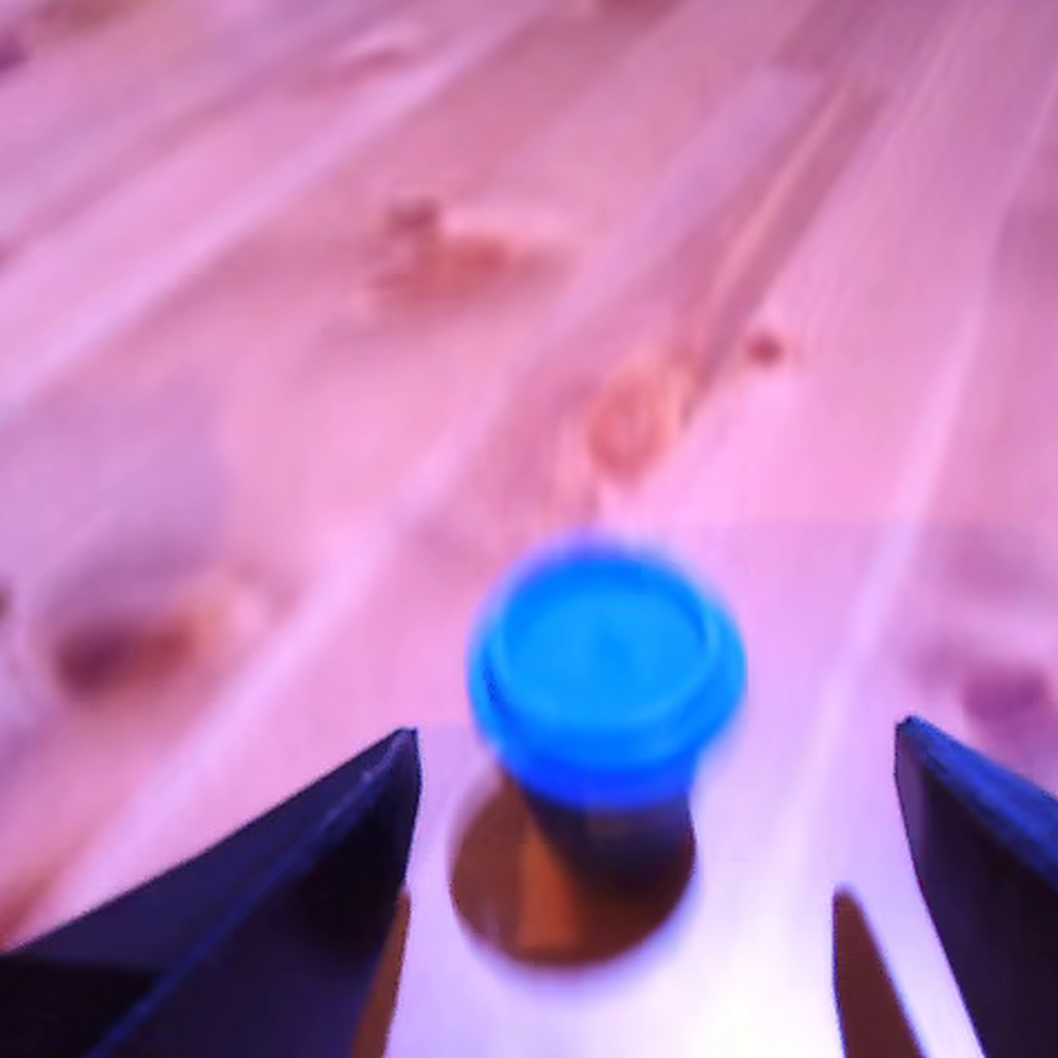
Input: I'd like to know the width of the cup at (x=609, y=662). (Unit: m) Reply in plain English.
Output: The real-world width of the cup at (x=609, y=662) is close to 0.033 meters.
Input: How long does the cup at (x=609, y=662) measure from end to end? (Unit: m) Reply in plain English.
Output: Judging from the image, the cup at (x=609, y=662) is about 0.046 meters long.
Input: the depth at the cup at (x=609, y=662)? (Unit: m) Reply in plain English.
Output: The cup at (x=609, y=662) sits 0.128 meters from the camera.
